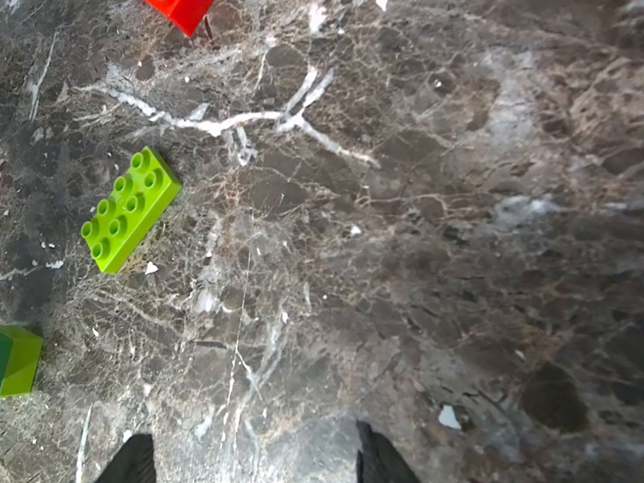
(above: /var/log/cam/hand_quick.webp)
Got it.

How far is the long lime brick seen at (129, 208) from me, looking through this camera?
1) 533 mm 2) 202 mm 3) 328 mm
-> 2)
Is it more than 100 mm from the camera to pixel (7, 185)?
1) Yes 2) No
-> 1)
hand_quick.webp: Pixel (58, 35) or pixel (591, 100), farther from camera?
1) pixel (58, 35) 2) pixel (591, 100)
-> 1)
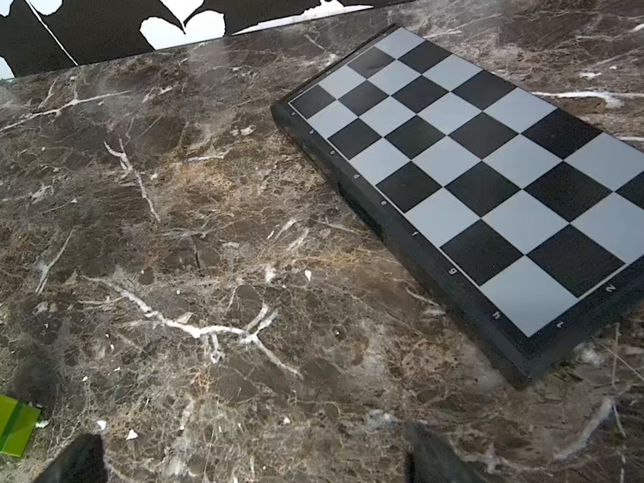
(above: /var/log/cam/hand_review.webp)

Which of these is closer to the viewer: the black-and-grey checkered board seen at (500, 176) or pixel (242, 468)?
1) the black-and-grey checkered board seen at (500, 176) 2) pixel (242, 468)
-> 2)
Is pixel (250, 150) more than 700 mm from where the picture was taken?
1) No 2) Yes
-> 1)
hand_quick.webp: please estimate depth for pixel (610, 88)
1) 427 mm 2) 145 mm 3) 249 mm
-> 2)
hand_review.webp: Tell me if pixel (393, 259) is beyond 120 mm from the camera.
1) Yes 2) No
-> 1)
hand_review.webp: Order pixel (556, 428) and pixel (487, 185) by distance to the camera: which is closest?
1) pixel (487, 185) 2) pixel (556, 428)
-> 2)
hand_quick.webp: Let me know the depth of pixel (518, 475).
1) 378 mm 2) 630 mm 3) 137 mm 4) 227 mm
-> 3)
